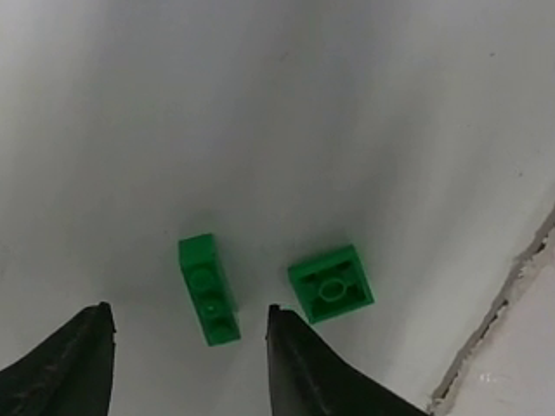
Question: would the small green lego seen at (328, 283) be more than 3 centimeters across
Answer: No

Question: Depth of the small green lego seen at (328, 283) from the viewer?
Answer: 15.5 centimeters

